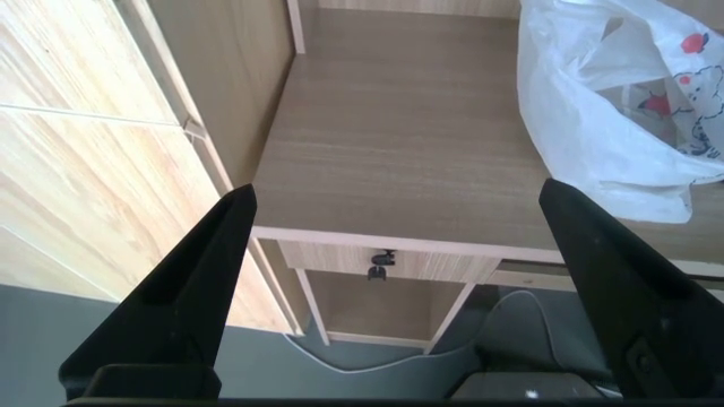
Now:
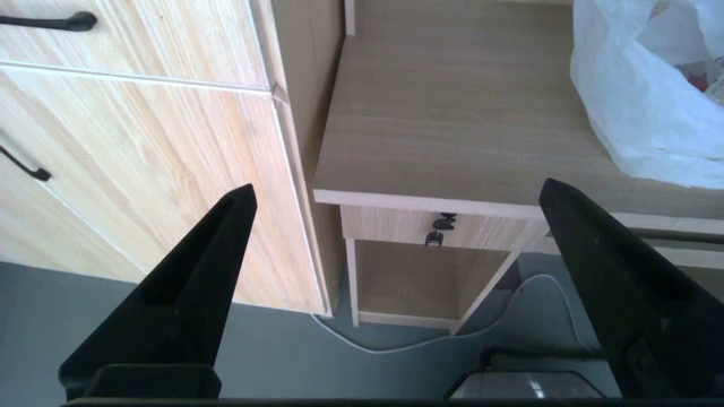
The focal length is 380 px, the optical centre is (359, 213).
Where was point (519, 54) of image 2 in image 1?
[476, 74]
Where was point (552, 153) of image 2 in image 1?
[499, 183]
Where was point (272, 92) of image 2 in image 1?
[182, 126]
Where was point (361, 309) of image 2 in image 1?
[329, 329]
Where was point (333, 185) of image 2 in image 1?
[266, 221]
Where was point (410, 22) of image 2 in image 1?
[365, 39]
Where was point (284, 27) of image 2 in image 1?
[192, 59]
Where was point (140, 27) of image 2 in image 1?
[28, 61]
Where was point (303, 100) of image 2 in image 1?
[232, 129]
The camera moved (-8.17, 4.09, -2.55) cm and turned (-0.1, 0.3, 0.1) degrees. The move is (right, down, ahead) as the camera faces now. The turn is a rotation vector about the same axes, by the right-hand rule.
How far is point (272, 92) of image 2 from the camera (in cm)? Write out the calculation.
In image 1: (182, 126)
Lens distortion: small
Corrected for the turn = (182, 126) rotated by (0.1, -0.3, -0.1) degrees = (179, 125)
Shift in x = 179 − 272 = -93 px
Pixels from centre = 179 − 359 = -180 px
Depth = (focal length × move right − pixels from centre × move ahead) / shift = (380 × (-8.17) − (-180) × (-2.55)) / (-93) = (-3104.6 − 459) / (-93) = -3563.6 / (-93) = 38.3 cm
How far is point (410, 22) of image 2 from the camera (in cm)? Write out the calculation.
In image 1: (365, 39)
Lens distortion: small
Corrected for the turn = (365, 39) rotated by (0.1, -0.3, -0.1) degrees = (363, 38)
Shift in x = 363 − 410 = -47 px
Pixels from centre = 363 − 359 = 4 px
Depth = (focal length × move right − pixels from centre × move ahead) / shift = (380 × (-8.17) − 4 × (-2.55)) / (-47) = (-3104.6 − (-10.2)) / (-47) = -3094.4 / (-47) = 65.8 cm
